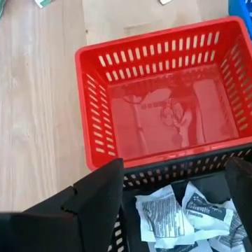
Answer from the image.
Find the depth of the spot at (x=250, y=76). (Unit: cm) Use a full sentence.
From the viewpoint of this photo, the spot at (x=250, y=76) is 18.3 cm away.
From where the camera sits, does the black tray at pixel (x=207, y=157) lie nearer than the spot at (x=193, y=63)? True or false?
True
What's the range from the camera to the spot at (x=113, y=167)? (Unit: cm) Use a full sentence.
The spot at (x=113, y=167) has a depth from the camera of 9.2 cm.
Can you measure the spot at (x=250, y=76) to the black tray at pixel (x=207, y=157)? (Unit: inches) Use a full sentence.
Going straight from the spot at (x=250, y=76) to the black tray at pixel (x=207, y=157) covers 3.2 in.
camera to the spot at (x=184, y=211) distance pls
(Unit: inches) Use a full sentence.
Measured from the camera, the spot at (x=184, y=211) is 7.3 in away.
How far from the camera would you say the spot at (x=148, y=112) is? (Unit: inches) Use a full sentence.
The spot at (x=148, y=112) is at a depth of 9.4 in.
